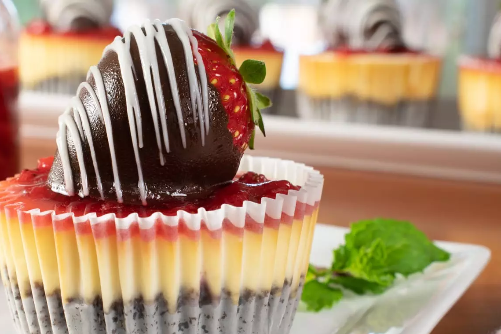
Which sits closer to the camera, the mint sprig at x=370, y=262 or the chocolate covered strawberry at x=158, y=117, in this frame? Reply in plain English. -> The chocolate covered strawberry, it seems.
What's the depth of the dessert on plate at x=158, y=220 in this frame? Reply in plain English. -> About 0.240 metres.
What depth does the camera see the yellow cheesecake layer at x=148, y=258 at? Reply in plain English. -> Roughly 0.241 metres.
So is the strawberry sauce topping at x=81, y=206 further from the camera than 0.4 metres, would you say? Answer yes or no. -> no
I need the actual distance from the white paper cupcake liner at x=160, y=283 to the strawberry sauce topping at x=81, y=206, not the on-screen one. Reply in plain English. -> Approximately 0.023 metres.
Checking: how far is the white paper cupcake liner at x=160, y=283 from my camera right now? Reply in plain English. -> Estimated at 0.245 metres.
